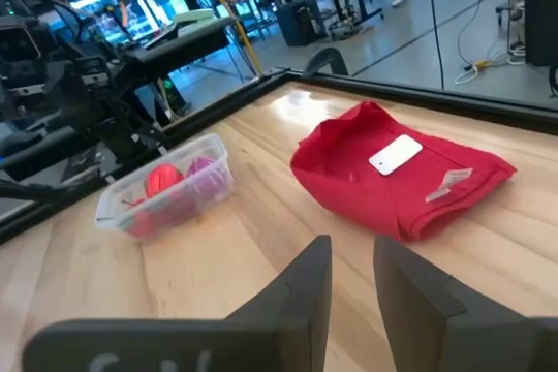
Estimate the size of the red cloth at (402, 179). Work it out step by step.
Actual size: about 16.5 cm
Opposite edges: (306, 138), (468, 208)
Size in the image = sqrt((468 - 306)^2 + (208 - 138)^2) = 176 px
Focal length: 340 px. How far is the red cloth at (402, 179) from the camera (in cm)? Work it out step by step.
Depth = focal length * actual size / size in the image = 340 * 16.5 / 176 = 31.9 cm
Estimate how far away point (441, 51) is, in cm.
296.6
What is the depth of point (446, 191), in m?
0.273
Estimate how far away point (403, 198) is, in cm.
28.9
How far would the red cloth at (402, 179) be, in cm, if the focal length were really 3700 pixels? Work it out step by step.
Depth = focal length * actual size / size in the image = 3700 * 16.5 / 176 = 346.9 cm
